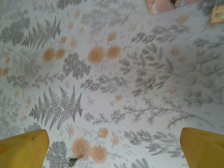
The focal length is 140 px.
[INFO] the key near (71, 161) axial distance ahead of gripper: 11 centimeters
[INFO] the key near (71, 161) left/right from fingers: Left 8 centimeters
